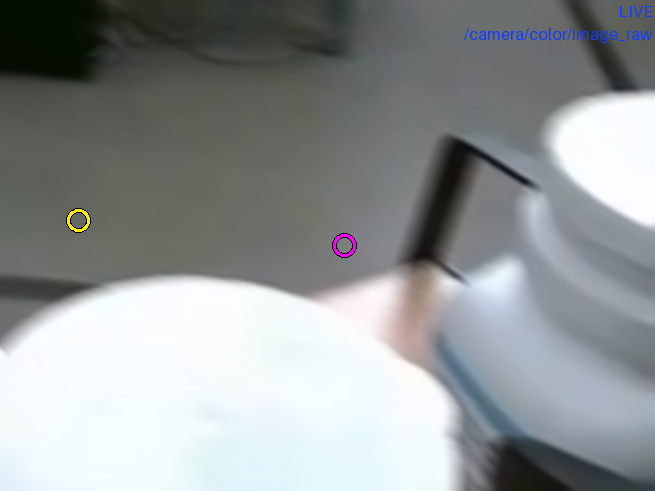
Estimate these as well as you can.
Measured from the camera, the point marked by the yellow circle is 202 cm away.
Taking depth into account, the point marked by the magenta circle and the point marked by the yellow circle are 54 cm apart.
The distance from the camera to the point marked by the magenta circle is 209 cm.
